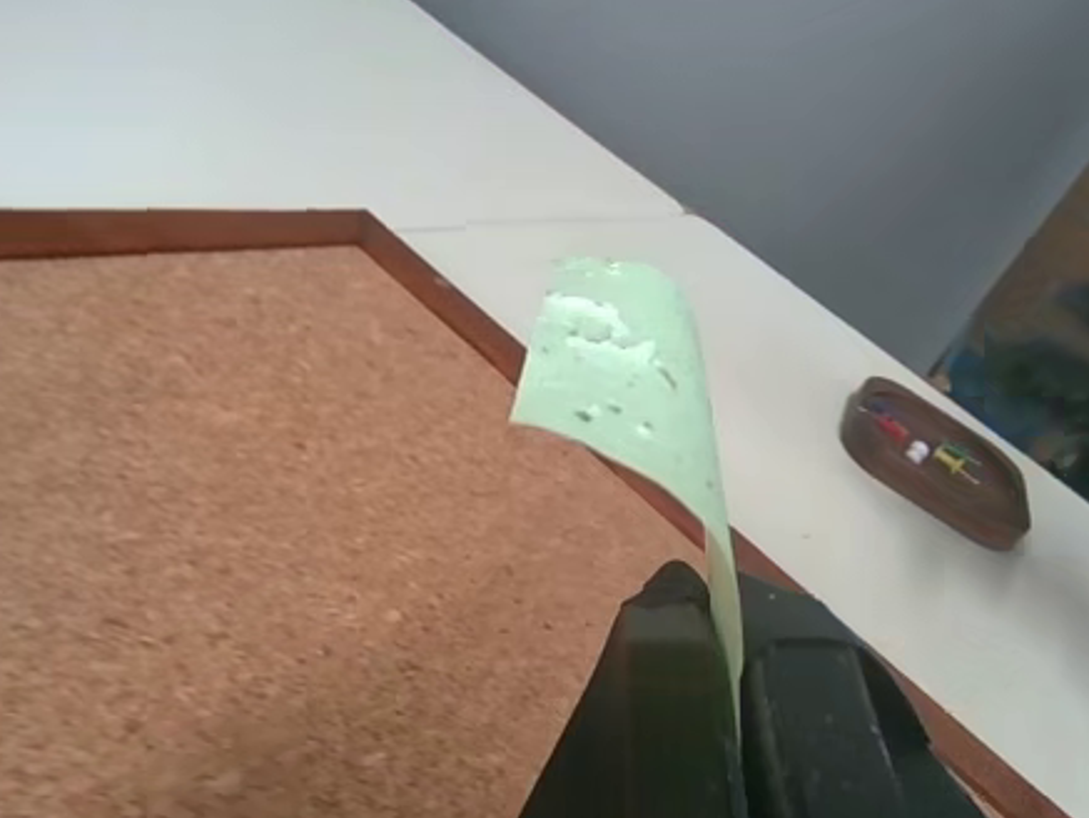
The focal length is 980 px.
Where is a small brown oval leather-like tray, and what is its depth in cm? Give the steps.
Position in the image: (960, 480)
Opposite edges: (847, 406), (1028, 521)
Apparent size = sqrt((1028 - 847)^2 + (521 - 406)^2) = 214 px
Actual size ≈ 9.2 cm
Distance = focal length * actual size / apparent size = 980 * 9.2 / 214 = 42.1 cm
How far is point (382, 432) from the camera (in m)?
0.241
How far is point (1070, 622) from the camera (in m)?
0.395
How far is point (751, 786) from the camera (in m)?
0.065
